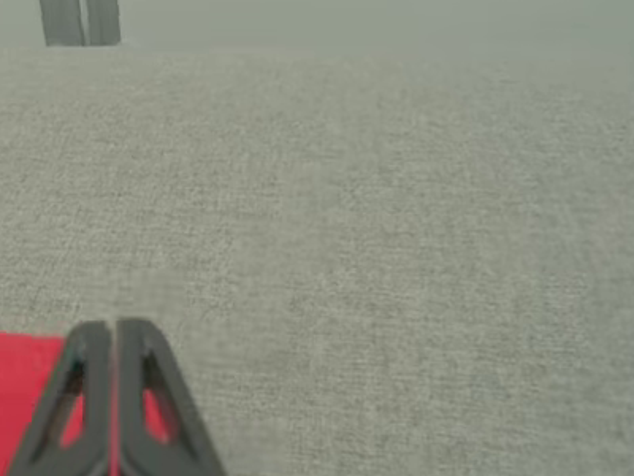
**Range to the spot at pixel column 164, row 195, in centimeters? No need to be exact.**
30

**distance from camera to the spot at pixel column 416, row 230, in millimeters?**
292

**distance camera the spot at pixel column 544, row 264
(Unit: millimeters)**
283

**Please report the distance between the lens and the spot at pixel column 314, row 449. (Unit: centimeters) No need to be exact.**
21

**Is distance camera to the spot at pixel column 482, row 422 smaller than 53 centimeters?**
yes

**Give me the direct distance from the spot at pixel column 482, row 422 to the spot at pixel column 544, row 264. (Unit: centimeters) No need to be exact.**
7

